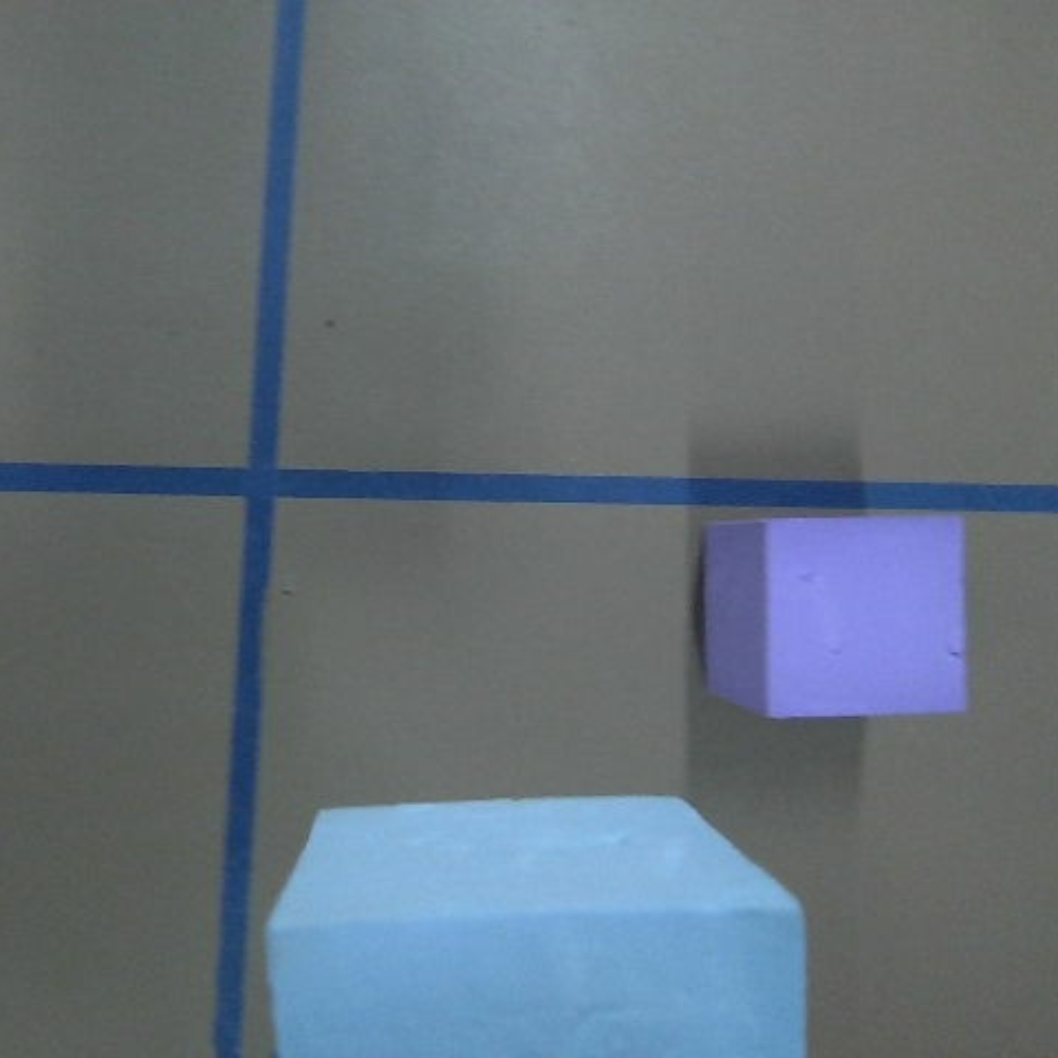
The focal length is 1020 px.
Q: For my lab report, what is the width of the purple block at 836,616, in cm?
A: about 8.1 cm
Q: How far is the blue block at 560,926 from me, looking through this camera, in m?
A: about 0.126 m
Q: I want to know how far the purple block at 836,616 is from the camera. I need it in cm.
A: about 30.4 cm
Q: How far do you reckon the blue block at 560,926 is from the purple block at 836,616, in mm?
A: about 207 mm
